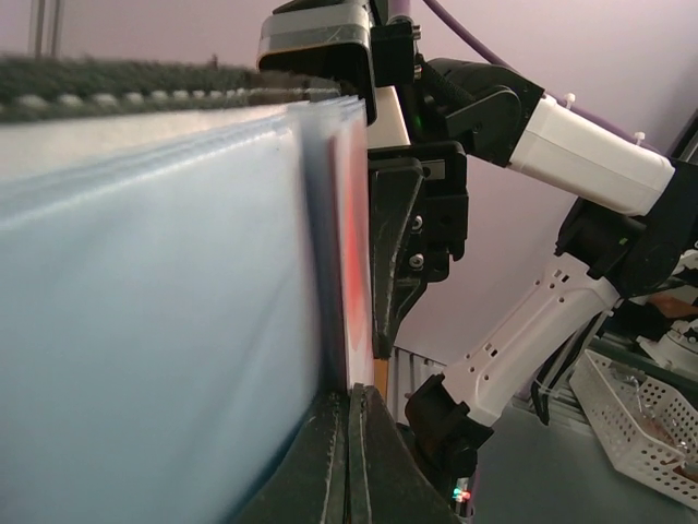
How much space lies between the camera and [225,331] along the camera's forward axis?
67 mm

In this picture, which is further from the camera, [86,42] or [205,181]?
[86,42]

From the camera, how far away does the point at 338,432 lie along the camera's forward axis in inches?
2.90

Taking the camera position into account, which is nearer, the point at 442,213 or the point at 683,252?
the point at 442,213

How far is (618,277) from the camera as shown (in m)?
0.399

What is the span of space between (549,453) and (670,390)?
16.60 inches

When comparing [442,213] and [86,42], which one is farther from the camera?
[86,42]

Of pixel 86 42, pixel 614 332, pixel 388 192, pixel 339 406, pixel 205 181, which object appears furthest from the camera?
pixel 614 332

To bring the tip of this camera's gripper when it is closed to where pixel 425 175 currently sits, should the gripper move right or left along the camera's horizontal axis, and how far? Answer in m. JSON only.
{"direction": "right", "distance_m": 0.038}

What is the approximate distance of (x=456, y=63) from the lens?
0.954 ft

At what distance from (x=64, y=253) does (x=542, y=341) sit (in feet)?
1.498

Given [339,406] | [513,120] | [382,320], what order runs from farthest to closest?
[513,120] > [382,320] > [339,406]

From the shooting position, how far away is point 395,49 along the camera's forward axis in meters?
0.160

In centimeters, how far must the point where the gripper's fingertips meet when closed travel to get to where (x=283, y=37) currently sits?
13.1

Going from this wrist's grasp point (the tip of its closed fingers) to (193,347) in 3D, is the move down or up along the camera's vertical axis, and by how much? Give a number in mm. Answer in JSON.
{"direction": "up", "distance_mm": 21}

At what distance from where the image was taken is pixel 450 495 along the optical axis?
0.494 metres

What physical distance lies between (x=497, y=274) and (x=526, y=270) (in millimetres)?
48

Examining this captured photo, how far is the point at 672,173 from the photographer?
35.9cm

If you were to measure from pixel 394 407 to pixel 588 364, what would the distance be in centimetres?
47.7

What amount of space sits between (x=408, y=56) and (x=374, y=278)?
3.38 inches

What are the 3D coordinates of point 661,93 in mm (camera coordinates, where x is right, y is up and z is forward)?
(458, 240, 613)

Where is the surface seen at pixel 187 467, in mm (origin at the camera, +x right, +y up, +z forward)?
(-23, -30, 62)

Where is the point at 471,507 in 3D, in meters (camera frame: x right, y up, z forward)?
(0.156, -0.308, 0.525)

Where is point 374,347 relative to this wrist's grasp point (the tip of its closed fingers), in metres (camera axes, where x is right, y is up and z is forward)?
(0.009, 0.004, 0.051)

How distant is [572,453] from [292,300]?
0.790 meters

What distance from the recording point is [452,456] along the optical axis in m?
0.440

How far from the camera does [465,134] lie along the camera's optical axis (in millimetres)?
271
